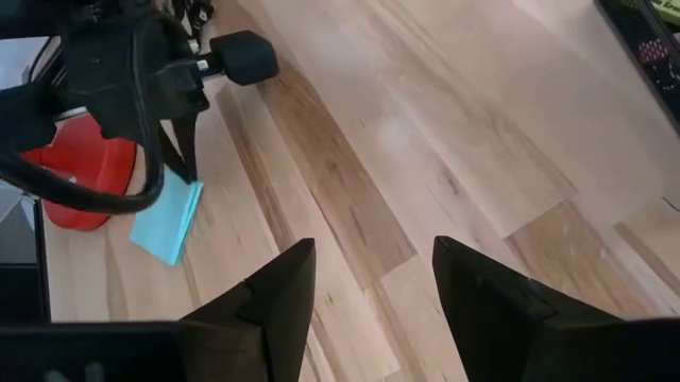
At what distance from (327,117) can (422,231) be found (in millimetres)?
111

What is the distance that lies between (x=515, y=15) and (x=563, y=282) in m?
0.155

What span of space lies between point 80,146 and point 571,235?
18.30 inches

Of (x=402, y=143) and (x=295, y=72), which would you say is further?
(x=295, y=72)

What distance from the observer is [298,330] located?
7.9cm

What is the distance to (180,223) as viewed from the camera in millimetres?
307

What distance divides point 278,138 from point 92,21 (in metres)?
0.134

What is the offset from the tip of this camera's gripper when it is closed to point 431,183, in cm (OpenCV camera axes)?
(4.1, -2.3, 10.0)

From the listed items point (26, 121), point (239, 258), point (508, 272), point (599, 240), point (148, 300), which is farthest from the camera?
point (148, 300)

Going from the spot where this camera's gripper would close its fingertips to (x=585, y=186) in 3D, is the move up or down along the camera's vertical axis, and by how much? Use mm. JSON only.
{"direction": "up", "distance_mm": 21}

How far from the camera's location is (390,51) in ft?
0.795

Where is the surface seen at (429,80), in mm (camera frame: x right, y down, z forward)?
(54, -72, 224)

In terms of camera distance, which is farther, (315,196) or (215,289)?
(215,289)

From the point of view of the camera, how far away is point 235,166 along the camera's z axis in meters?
0.294

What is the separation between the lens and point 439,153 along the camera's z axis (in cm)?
21.1

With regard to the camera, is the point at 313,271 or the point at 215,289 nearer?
the point at 313,271

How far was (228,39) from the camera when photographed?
0.239m

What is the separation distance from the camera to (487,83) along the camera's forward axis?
206 mm

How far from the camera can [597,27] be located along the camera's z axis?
0.183m

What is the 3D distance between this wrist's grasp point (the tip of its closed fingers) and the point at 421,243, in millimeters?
103

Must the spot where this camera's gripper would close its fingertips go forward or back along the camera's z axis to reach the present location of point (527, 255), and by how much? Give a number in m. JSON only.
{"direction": "forward", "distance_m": 0.069}

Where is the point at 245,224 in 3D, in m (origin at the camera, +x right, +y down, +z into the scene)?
(-0.080, 0.027, 0.275)

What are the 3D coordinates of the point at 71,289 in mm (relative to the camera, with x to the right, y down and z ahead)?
(-306, 109, 379)

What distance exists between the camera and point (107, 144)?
0.359 m

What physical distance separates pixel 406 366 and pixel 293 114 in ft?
0.639

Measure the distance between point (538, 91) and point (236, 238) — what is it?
9.16 inches

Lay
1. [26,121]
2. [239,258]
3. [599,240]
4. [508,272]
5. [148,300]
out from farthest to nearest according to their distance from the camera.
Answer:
[148,300] → [239,258] → [26,121] → [599,240] → [508,272]
